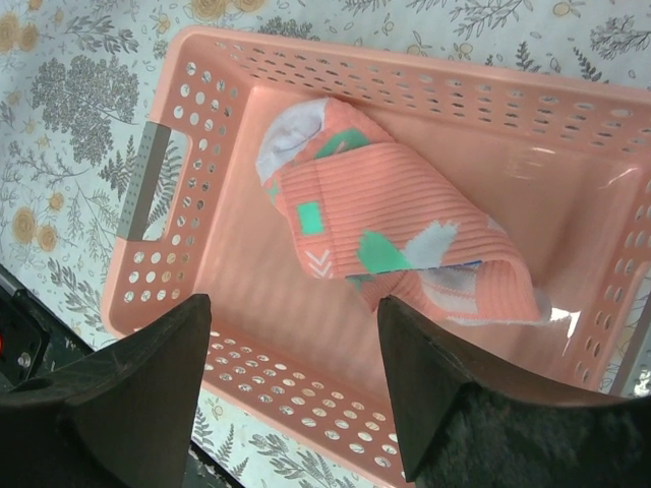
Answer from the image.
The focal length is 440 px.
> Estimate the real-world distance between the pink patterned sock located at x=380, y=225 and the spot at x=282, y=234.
90 mm
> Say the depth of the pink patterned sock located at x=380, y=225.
272 mm
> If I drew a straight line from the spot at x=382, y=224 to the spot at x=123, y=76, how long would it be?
297 mm
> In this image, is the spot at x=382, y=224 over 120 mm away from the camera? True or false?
True
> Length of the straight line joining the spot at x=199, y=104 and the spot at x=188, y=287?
145 mm
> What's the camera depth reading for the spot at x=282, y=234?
332 mm
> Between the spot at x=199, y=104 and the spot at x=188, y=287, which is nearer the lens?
The spot at x=199, y=104
